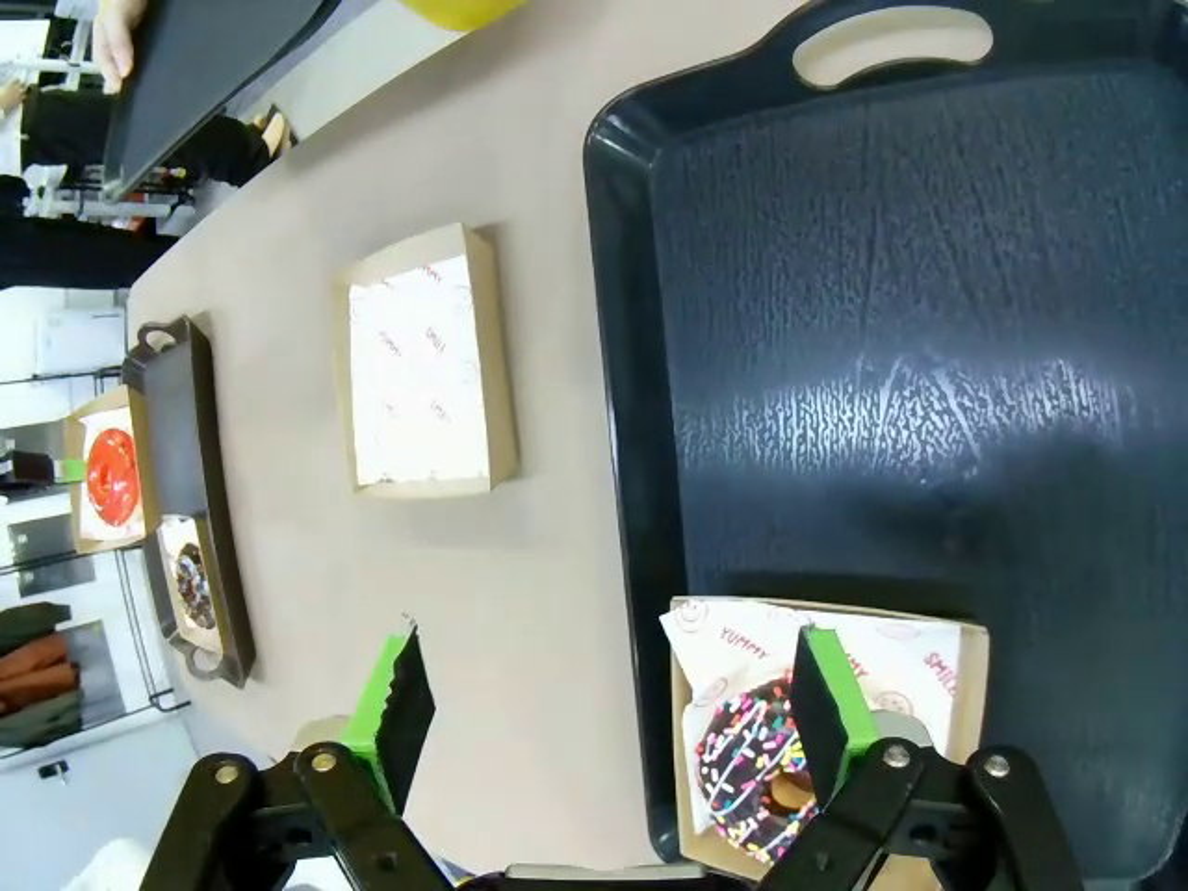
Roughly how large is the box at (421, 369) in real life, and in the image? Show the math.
Real size: about 15.2 cm
Opposite edges: (407, 239), (436, 496)
Apparent size = sqrt((436 - 407)^2 + (496 - 239)^2) = 259 px
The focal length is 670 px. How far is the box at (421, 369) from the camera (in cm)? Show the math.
Depth = focal length * real size / apparent size = 670 * 15.2 / 259 = 39.3 cm
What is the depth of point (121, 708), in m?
2.980
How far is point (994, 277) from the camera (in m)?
0.217
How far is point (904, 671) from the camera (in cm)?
22.9
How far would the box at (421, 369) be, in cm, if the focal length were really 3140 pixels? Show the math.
Depth = focal length * real size / apparent size = 3140 * 15.2 / 259 = 184.3 cm
